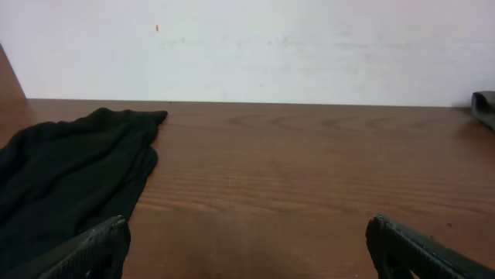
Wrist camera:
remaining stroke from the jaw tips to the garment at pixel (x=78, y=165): 0.223 metres.
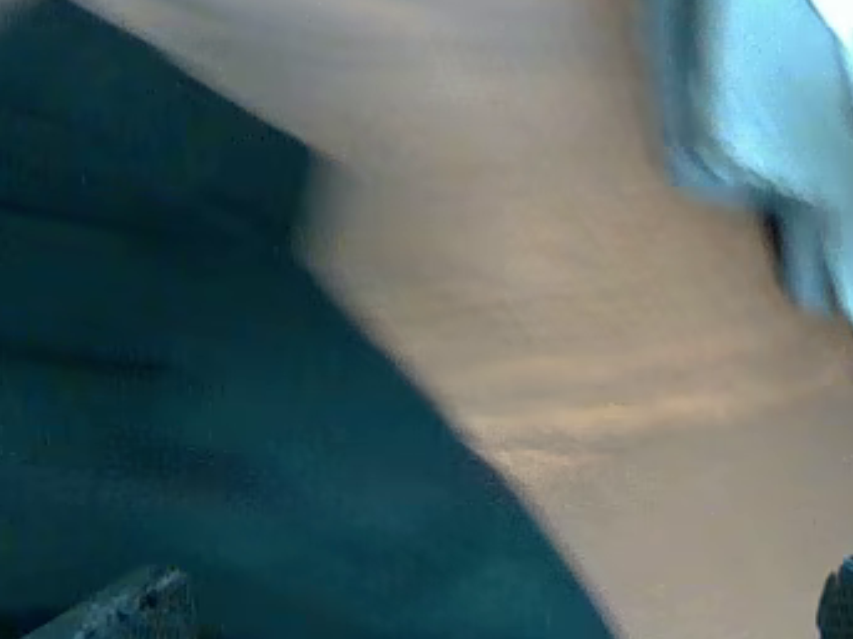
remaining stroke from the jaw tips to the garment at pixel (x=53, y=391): 0.174 metres.
